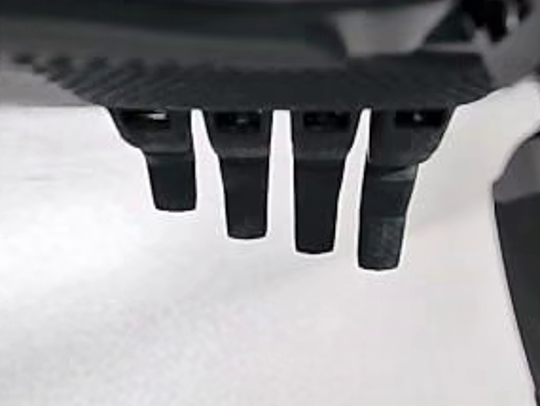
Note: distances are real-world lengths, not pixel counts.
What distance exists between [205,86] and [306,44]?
19mm

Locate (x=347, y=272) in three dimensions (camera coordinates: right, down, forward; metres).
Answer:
(0.134, 0.118, 0.971)

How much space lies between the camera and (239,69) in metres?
0.072

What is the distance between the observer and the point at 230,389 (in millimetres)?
716

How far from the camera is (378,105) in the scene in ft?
0.271

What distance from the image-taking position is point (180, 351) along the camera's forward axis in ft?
2.204

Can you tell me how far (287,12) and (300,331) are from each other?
2.670 ft

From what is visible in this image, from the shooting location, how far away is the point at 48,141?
0.608 metres

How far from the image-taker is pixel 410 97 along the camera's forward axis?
0.080 m

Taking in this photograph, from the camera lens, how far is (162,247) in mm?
686

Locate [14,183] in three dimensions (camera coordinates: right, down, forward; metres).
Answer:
(-0.251, -0.018, 0.571)

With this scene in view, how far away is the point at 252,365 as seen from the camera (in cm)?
75.5

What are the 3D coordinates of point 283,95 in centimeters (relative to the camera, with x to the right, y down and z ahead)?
(0.2, -1.4, 8.1)

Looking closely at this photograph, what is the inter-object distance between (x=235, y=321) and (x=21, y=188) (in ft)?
1.038

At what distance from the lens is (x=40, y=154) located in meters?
0.598

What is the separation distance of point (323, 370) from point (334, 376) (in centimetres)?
3.1

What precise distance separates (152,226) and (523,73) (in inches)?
25.09
